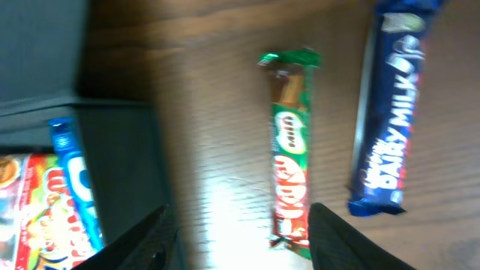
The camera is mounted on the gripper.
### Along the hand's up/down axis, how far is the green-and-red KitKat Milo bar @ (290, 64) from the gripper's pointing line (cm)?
up: 4.6

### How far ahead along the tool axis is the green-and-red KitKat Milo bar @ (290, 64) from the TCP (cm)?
9.0

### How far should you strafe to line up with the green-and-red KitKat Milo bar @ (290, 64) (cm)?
right: 3.4

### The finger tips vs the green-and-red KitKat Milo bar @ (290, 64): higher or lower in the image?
lower

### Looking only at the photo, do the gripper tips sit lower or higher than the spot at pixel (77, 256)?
higher

